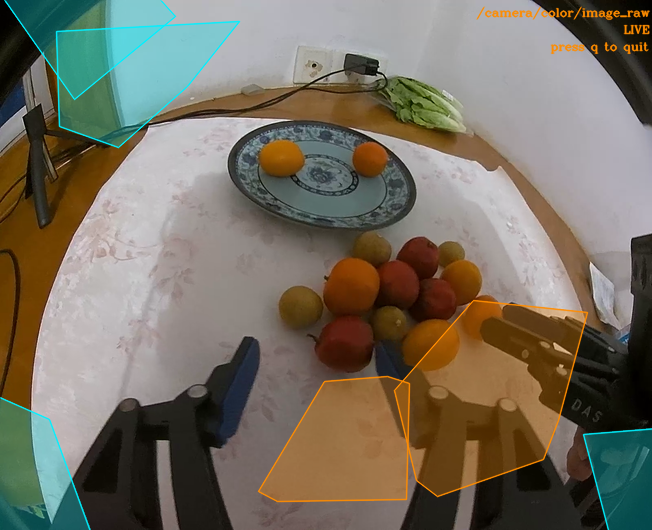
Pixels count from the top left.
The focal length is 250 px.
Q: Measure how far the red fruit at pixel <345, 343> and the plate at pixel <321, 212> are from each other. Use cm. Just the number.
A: 11.3
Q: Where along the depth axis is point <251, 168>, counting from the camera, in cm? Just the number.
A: 20.6
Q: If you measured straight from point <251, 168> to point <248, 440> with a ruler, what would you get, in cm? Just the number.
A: 20.9
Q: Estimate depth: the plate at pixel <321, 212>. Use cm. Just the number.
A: 19.4
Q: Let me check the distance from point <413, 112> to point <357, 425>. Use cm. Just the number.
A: 50.3
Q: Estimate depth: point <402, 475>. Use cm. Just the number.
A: 10.8
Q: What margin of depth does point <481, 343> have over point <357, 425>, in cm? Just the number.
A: 4.0
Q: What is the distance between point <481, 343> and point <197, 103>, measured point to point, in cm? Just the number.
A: 50.6
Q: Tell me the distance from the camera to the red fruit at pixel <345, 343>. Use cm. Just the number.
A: 12.0
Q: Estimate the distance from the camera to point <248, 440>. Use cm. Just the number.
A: 10.9
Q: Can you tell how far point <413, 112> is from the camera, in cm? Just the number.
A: 37.5
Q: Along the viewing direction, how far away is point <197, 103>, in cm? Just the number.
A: 31.2
